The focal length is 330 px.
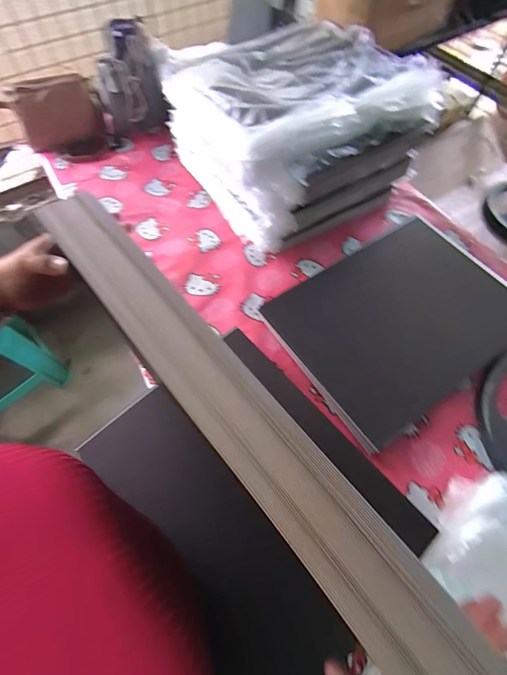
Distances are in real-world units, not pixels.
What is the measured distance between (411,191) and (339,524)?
3.318 feet

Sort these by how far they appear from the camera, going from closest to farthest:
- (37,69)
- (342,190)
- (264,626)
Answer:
(264,626) < (342,190) < (37,69)

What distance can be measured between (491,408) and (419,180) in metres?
1.157

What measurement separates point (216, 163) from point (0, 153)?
0.939 metres

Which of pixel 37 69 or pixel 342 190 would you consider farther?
pixel 37 69

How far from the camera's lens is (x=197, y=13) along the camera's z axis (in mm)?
1104

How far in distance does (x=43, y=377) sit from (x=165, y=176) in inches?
36.88

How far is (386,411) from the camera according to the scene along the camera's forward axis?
2.668 ft

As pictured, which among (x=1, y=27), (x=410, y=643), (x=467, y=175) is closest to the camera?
(x=410, y=643)

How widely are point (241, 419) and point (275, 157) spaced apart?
0.641 meters

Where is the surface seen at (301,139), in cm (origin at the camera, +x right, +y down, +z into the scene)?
(9.6, -40.1, 67.6)

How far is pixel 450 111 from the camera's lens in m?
1.359

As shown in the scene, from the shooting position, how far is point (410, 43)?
3.489 feet

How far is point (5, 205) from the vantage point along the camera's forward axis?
1189 millimetres

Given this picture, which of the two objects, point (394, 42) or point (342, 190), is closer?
point (342, 190)

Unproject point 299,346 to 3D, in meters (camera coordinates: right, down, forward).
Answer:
(0.111, 0.023, 0.814)

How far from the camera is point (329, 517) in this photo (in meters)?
0.209

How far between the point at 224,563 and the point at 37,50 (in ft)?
4.575

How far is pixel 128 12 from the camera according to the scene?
103.1cm

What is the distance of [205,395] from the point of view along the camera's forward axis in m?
0.251

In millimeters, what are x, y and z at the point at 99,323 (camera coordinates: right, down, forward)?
(-736, -66, 1604)

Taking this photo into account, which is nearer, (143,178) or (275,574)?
(275,574)

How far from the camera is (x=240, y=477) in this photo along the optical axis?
22.4 cm
